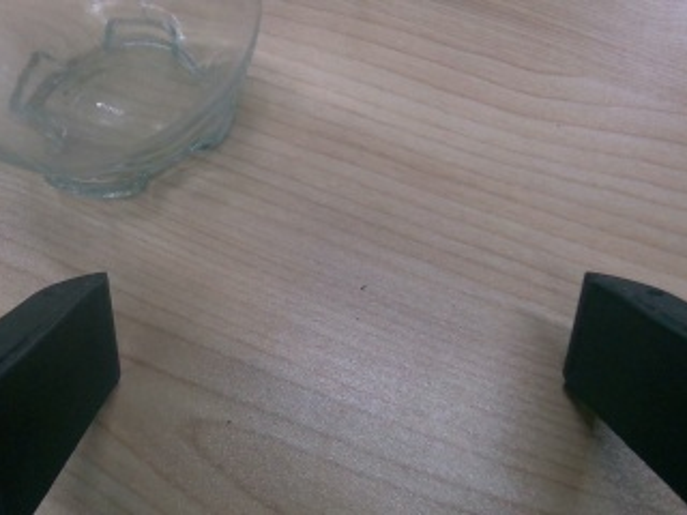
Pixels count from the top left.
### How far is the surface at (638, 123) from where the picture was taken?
The depth is 5.4 inches.

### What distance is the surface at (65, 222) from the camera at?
4.3 inches or so.

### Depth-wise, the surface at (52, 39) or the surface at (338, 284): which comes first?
That would be the surface at (338, 284).

